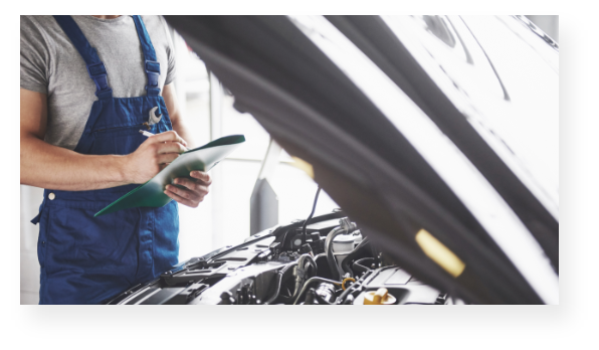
1. Say which is more distant from the camera: the engine hose at [330, 253] or the open car hood.
The more distant is the engine hose.
2. Estimate the real-world distance between the open car hood at [415, 133] and the engine hose at [330, 253]. Round it.
About 46 cm.
